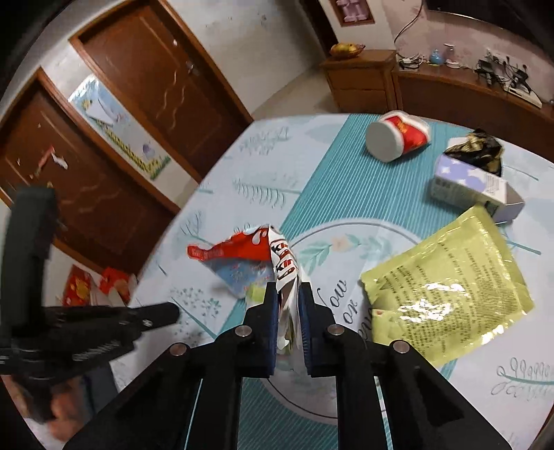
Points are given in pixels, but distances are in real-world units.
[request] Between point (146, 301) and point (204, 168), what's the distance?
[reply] About 207.8 cm
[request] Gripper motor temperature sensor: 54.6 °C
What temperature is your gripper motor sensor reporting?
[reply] 54.6 °C
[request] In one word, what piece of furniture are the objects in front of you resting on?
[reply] Table
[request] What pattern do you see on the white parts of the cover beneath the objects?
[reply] It has leafy sprigs printed on it.
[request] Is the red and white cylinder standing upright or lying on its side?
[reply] Lying on its side
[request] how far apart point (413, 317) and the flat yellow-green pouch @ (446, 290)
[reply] About 3.7 cm
